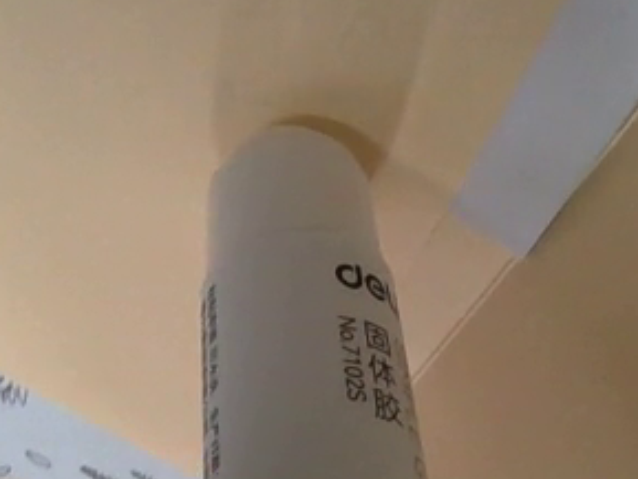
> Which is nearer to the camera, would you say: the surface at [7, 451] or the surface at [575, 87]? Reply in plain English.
Comparing the surface at [7, 451] with the surface at [575, 87], the nearer to the camera is the surface at [575, 87].
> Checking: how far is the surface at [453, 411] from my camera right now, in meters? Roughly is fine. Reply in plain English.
The image puts the surface at [453, 411] at a depth of 0.14 m.
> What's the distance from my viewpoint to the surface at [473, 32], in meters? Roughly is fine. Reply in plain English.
The image puts the surface at [473, 32] at a depth of 0.12 m.
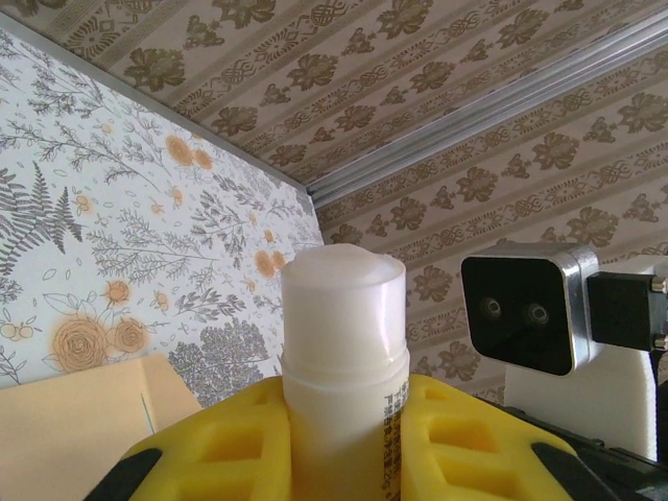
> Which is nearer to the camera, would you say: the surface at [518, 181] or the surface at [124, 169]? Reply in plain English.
Comparing the surface at [518, 181] with the surface at [124, 169], the nearer to the camera is the surface at [124, 169].
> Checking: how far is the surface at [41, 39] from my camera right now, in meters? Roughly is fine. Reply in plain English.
The image puts the surface at [41, 39] at a depth of 0.38 m.
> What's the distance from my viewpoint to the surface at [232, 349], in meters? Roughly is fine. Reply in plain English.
The image puts the surface at [232, 349] at a depth of 0.44 m.
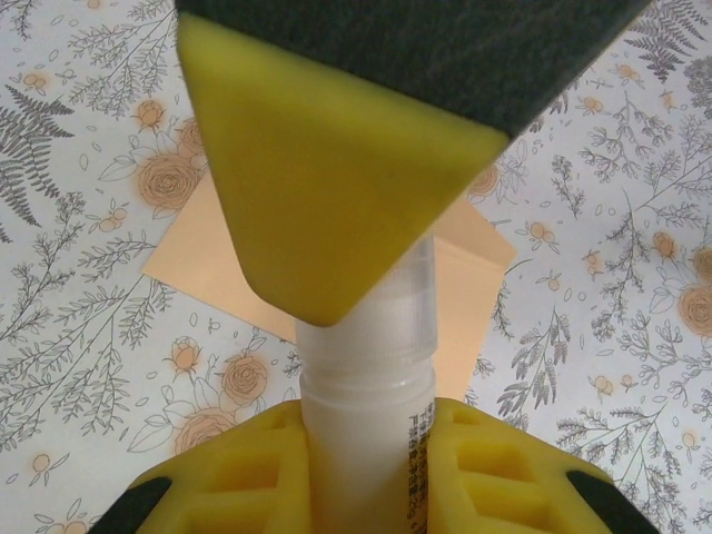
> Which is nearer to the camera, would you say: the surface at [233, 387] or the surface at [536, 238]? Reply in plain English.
Comparing the surface at [233, 387] with the surface at [536, 238], the nearer to the camera is the surface at [233, 387].
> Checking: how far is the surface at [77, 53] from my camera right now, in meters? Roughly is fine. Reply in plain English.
The image puts the surface at [77, 53] at a depth of 0.31 m.
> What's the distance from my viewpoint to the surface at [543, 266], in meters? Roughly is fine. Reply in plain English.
The image puts the surface at [543, 266] at a depth of 0.32 m.
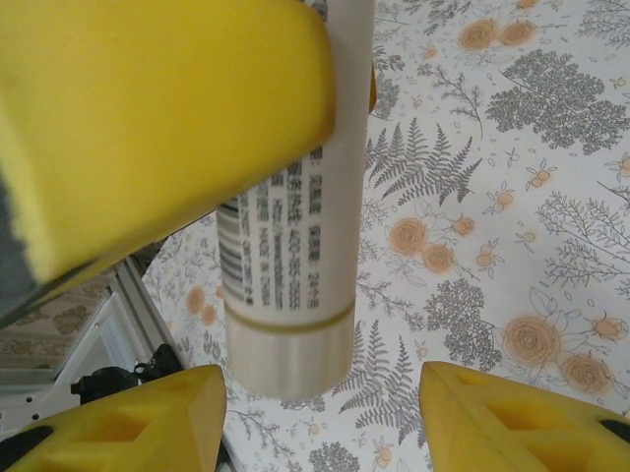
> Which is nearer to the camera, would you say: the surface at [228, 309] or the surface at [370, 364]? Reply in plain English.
Comparing the surface at [228, 309] with the surface at [370, 364], the nearer to the camera is the surface at [228, 309].
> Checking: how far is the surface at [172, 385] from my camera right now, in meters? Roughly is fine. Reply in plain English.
The image puts the surface at [172, 385] at a depth of 0.08 m.
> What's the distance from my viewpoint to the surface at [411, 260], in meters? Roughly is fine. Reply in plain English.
The image puts the surface at [411, 260] at a depth of 0.39 m.
